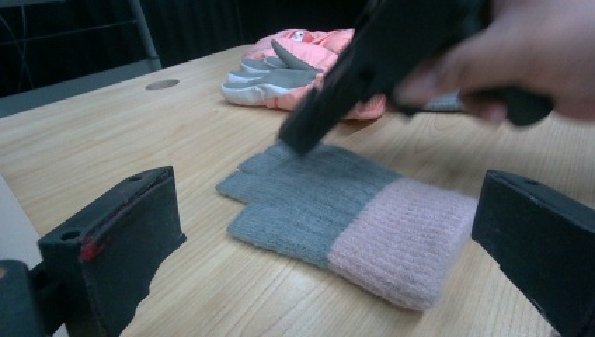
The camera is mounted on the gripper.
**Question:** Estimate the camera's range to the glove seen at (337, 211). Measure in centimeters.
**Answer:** 17.8

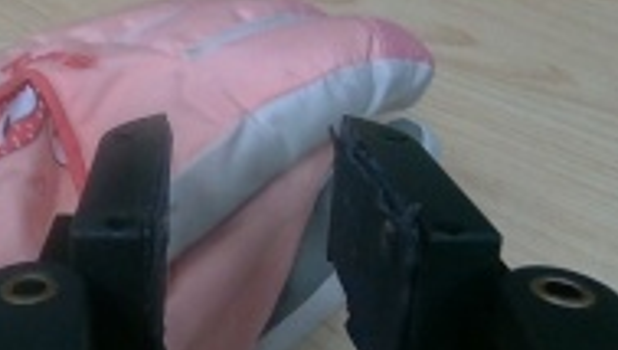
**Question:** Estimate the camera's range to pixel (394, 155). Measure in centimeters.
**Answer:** 9.8

